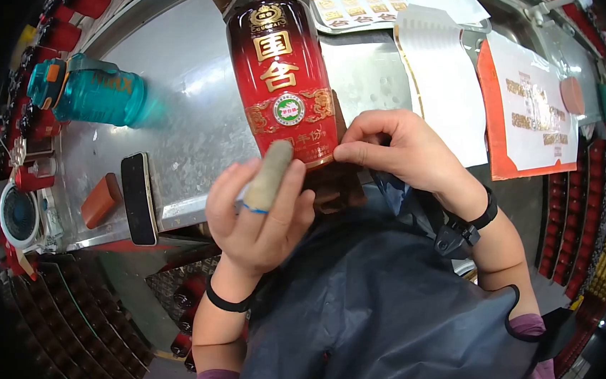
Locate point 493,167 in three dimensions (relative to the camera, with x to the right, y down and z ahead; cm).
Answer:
(31.4, -3.7, 26.0)

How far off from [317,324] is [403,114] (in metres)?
0.215

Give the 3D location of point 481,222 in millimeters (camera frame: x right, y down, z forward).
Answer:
(191, 37, 177)

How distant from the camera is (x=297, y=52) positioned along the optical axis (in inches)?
5.82

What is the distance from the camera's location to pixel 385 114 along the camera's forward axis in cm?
18.1

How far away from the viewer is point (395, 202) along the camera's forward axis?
203 mm

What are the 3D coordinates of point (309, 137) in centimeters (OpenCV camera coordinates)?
(0.5, -4.2, 17.6)

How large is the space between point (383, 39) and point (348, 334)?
1.244 ft

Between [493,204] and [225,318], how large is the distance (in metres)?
0.367

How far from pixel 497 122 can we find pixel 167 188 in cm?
55.7

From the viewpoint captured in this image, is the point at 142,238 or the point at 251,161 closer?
the point at 251,161

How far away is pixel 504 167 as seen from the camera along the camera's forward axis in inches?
10.31

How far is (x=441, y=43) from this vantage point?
24.2 centimetres

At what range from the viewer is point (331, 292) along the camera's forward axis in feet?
0.706

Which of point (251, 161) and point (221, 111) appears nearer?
point (251, 161)

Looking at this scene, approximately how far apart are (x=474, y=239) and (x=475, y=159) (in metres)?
0.147

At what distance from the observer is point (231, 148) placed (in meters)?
0.287

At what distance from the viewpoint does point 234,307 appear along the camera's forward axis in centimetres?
25.3

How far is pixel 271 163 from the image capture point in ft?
0.537

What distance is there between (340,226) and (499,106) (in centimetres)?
36.2
